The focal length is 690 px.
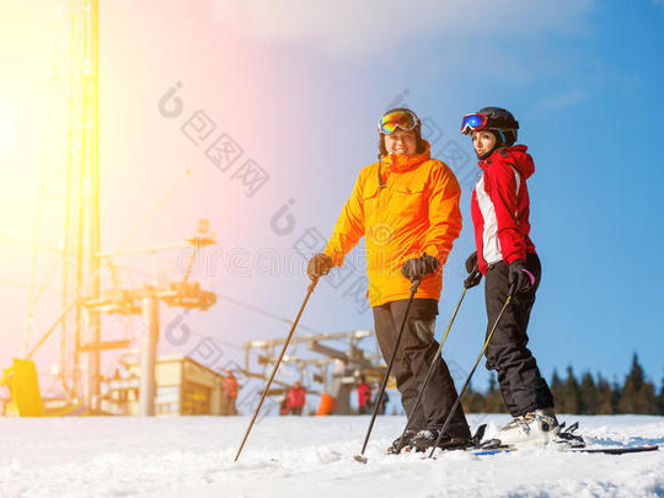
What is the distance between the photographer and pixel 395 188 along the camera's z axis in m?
3.88

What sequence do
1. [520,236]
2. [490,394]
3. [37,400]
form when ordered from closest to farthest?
[520,236] < [37,400] < [490,394]

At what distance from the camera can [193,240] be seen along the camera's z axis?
98.5 ft

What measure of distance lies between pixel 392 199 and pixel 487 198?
20.8 inches

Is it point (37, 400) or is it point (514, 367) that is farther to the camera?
point (37, 400)

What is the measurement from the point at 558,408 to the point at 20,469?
77.2 metres

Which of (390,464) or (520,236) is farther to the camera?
(520,236)

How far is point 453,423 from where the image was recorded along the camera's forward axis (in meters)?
3.57

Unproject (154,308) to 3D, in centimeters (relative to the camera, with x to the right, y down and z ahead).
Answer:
(-731, 243, 2840)

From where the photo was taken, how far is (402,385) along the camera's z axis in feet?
12.4

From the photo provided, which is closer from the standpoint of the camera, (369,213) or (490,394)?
(369,213)

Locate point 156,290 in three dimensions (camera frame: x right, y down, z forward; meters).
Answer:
(-7.50, 1.79, 29.54)

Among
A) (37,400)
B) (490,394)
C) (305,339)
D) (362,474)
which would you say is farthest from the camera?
(490,394)

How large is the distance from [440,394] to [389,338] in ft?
1.43

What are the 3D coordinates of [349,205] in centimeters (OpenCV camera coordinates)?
(11, -26, 422)

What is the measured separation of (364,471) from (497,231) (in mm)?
1408

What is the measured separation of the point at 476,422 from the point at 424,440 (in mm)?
3499

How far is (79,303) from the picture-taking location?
30.4 meters

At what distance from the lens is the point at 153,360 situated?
27.0 meters

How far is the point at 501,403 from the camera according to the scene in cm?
6642

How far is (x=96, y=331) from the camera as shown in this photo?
31196 millimetres

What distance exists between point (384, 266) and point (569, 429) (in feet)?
4.13

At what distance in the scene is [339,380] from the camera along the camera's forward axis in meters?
28.1
